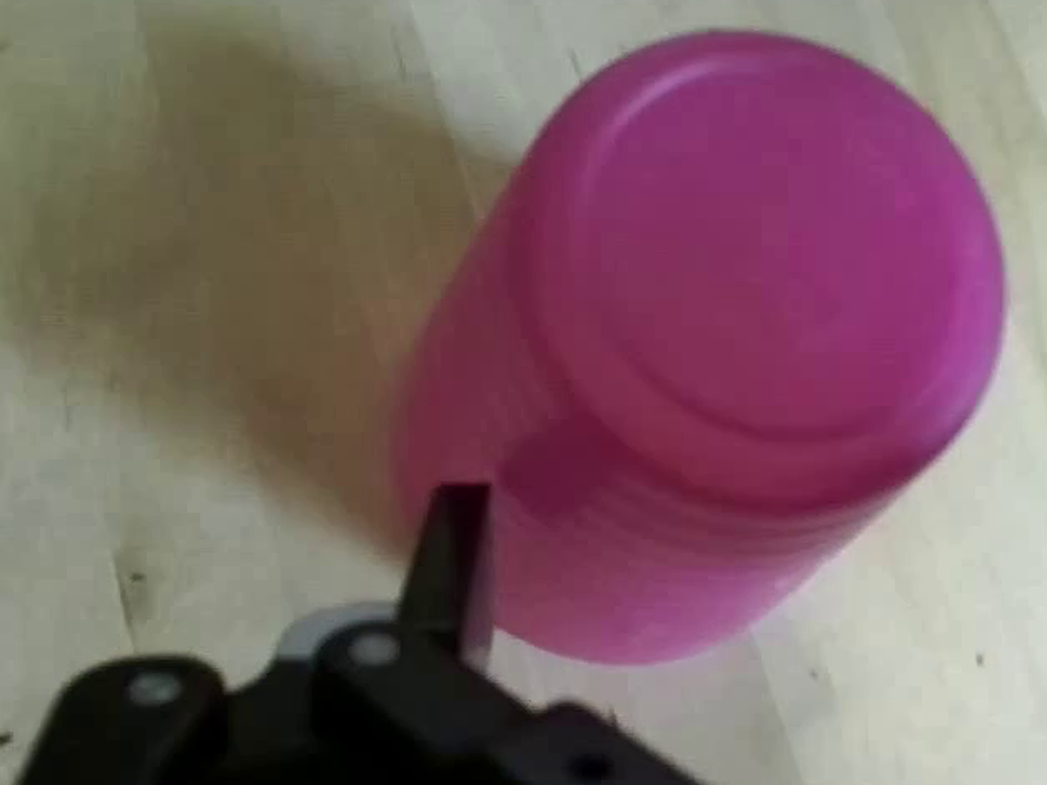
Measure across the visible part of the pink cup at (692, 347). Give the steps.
Real size ≈ 5.8 cm
Edge pixels: (521, 163), (862, 528)
Size in pixels = √((862 - 521)² + (528 - 163)²) = 500 px
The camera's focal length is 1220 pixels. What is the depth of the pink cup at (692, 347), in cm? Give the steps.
Depth = focal length × real size / size in pixels = 1220 × 5.8 / 500 = 14.2 cm
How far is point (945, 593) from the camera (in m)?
0.216
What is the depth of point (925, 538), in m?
0.218
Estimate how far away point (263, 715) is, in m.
0.113
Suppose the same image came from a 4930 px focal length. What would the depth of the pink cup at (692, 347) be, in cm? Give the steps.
Depth = focal length × real size / size in pixels = 4930 × 5.8 / 500 = 57.2 cm
